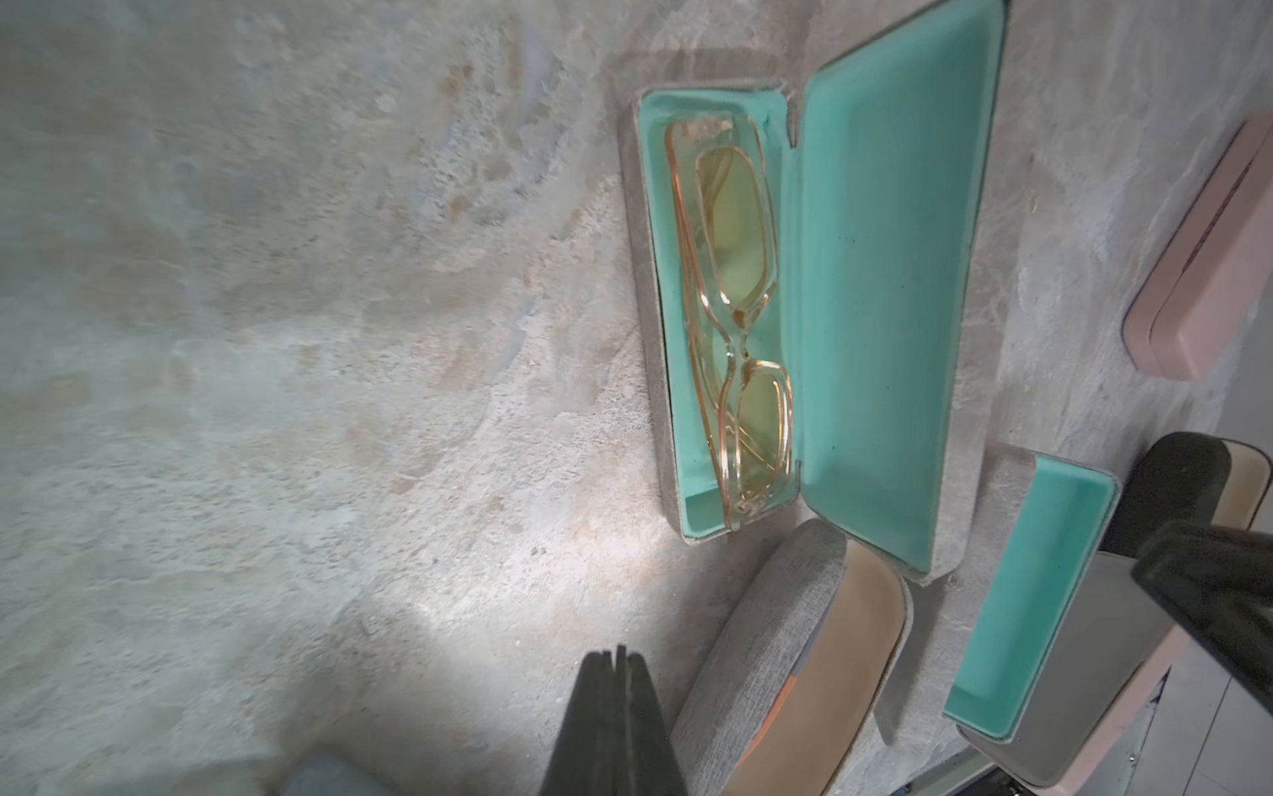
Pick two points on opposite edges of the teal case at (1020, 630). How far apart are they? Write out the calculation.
Actual size ≈ 16.0 cm
Edge pixels: (983, 734), (1080, 466)
Size in pixels = √((1080 - 983)² + (734 - 466)²) = 285 px
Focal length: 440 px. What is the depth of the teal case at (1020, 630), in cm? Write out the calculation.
Distance = focal length · actual size / size in pixels = 440 · 16.0 / 285 = 24.7 cm
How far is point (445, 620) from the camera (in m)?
0.179
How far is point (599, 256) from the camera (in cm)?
16.6
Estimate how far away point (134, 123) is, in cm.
11.5
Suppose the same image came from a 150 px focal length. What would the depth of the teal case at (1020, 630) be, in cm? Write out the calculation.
Distance = focal length · actual size / size in pixels = 150 · 16.0 / 285 = 8.4 cm
